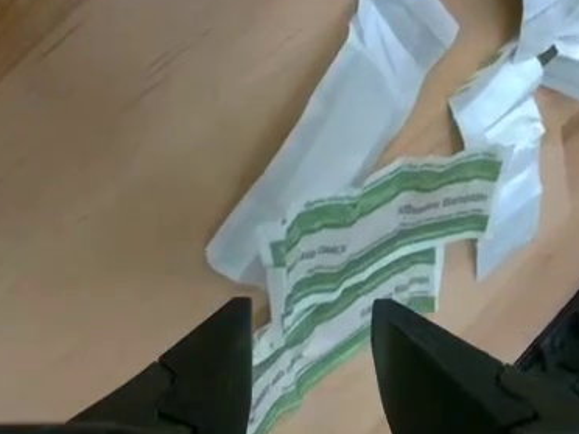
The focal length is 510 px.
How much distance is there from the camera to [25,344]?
0.10 metres

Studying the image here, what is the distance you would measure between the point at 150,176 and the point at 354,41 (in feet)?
0.19

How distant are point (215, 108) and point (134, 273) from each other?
0.131 feet

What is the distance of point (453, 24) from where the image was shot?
0.449 feet

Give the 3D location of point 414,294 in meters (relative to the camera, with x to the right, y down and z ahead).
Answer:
(0.040, 0.025, 0.163)

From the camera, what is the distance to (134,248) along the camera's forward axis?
0.11m

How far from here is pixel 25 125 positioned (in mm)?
88

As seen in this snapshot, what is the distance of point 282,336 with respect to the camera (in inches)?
5.28

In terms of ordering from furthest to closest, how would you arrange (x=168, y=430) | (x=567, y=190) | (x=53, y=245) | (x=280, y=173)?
(x=567, y=190)
(x=280, y=173)
(x=53, y=245)
(x=168, y=430)

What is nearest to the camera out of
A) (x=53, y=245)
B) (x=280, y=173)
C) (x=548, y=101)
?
(x=53, y=245)

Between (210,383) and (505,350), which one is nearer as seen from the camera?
(210,383)

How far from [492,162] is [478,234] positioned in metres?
0.03

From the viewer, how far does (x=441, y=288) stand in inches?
6.98

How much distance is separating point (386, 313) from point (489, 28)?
0.10m

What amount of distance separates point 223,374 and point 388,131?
0.08 meters

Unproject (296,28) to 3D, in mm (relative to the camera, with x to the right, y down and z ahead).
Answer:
(1, -41, 112)

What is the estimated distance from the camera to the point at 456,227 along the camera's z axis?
0.16 m

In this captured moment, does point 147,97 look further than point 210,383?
Yes

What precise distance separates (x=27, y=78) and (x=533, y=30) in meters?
0.14

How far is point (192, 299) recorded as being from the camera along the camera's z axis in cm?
12.0

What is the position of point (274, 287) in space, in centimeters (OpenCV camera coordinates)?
(-0.4, 1.8, 12.7)

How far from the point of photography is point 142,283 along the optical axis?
0.11m
